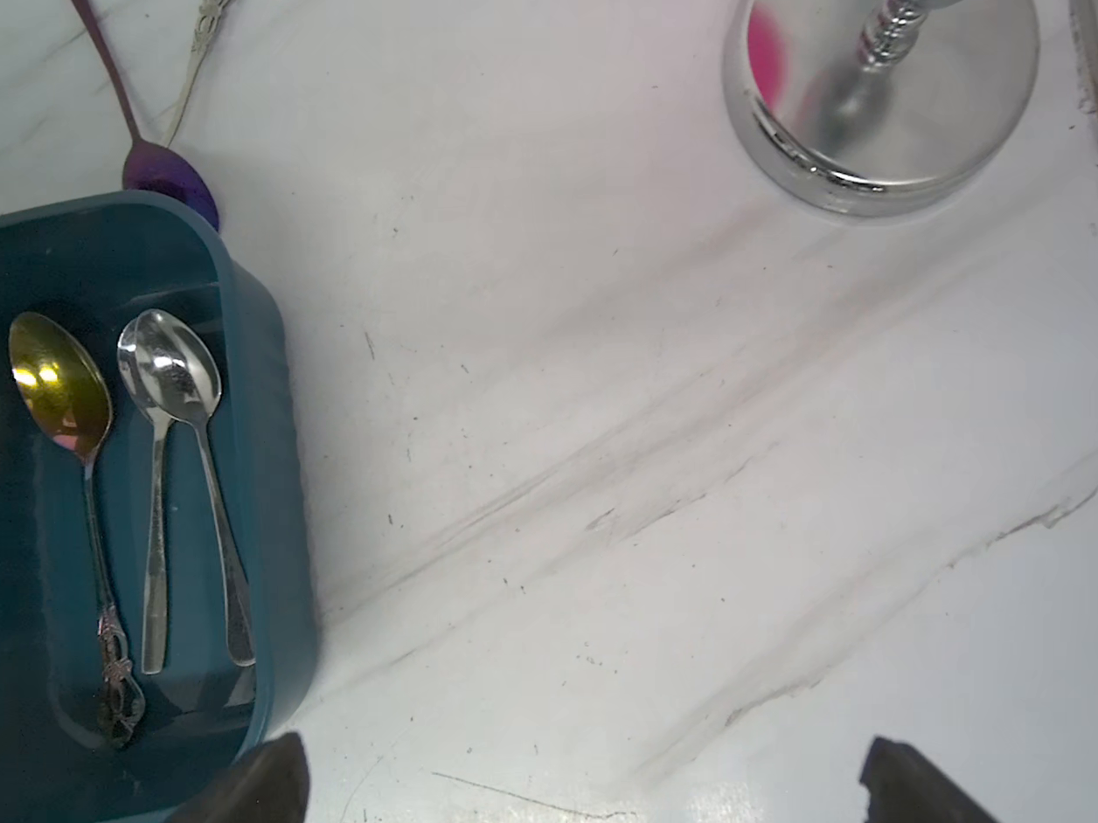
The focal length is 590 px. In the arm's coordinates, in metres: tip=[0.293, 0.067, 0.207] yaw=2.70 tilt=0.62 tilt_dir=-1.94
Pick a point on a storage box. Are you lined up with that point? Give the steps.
Storage box: pixel (276, 459)
Where the gripper would land if it went straight down: (605, 614)
Offset right in the image ≈ -0.150 m
Offset up in the image ≈ 0.067 m
Image right, in the arm's axes = (cos(yaw), sin(yaw)) = (cos(2.70), sin(2.70)) = (-0.904, 0.427)
Image up, in the arm's axes = (-sin(yaw), cos(yaw)) = (-0.427, -0.904)
Move = offset right × image right + offset up × image up = -0.150 × (-0.904, 0.427) + 0.067 × (-0.427, -0.904) = (0.107, -0.125) m
New position = tip + move = (0.293, 0.067) + (0.107, -0.125) = (0.400, -0.058) m
Distance to move = √(0.107² + (-0.125)²) = 0.165 m
Lined up (within 0.02 m)? 0.165 ≥ 0.02, so no
